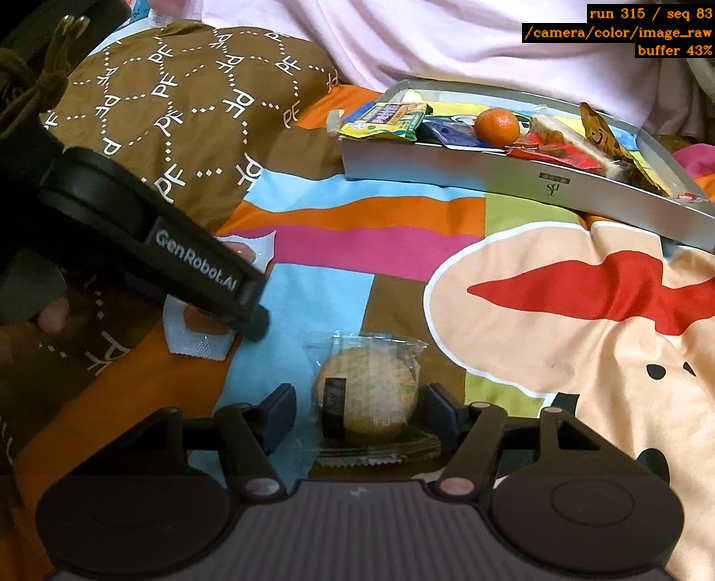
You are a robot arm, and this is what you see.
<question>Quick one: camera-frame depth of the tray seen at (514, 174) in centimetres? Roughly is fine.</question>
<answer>Approximately 21 cm.</answer>
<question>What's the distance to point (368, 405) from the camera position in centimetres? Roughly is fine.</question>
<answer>Approximately 12 cm.</answer>
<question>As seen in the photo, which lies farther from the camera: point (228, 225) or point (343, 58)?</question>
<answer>Point (343, 58).</answer>
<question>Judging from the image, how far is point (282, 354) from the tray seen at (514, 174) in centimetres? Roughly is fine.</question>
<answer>Approximately 20 cm.</answer>
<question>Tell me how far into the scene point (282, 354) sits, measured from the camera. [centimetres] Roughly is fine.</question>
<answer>Approximately 17 cm.</answer>
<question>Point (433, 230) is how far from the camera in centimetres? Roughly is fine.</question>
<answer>Approximately 21 cm.</answer>
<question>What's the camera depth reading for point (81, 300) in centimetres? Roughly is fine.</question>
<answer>Approximately 15 cm.</answer>
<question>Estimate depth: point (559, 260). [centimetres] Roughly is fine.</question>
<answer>Approximately 19 cm.</answer>
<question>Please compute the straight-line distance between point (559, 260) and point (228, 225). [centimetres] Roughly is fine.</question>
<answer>Approximately 24 cm.</answer>
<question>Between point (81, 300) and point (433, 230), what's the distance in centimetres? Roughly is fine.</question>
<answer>Approximately 23 cm.</answer>
